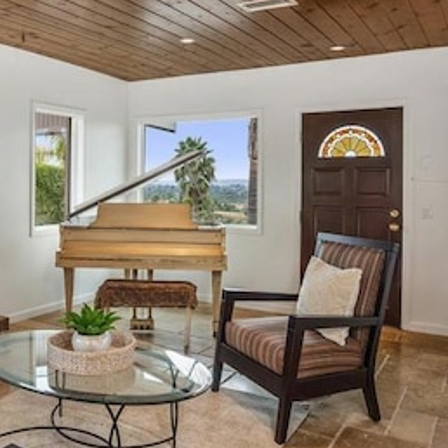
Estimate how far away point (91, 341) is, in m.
2.600
